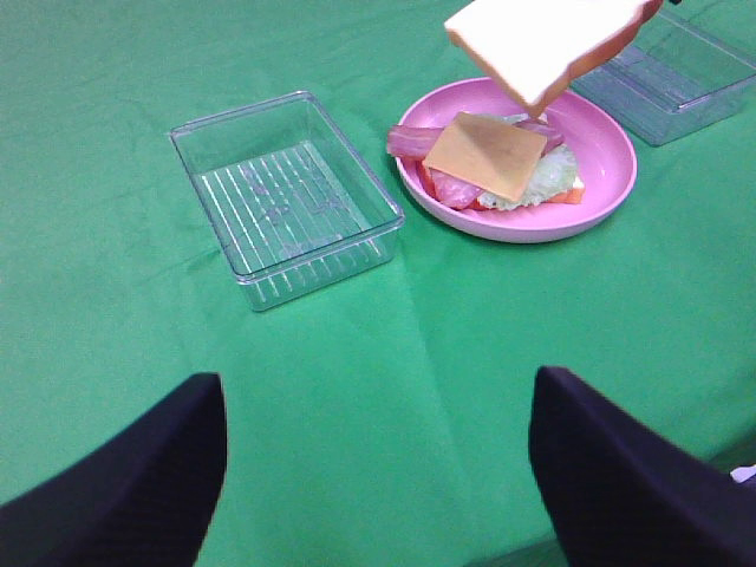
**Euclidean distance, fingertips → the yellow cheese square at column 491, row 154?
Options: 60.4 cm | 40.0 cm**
40.0 cm

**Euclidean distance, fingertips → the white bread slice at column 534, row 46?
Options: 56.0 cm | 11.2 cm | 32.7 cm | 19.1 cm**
32.7 cm

